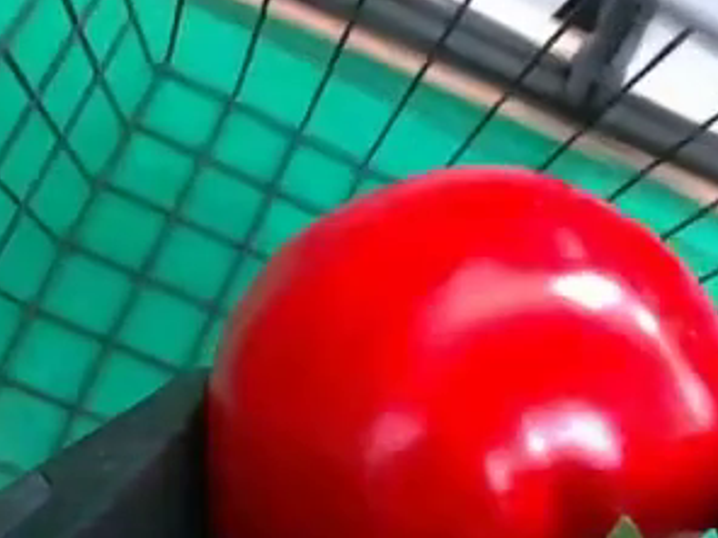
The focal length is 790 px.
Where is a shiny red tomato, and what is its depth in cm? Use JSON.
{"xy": [476, 425], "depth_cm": 7.7}
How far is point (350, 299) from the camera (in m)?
0.085
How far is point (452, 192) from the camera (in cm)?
9.4
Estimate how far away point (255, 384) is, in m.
0.085
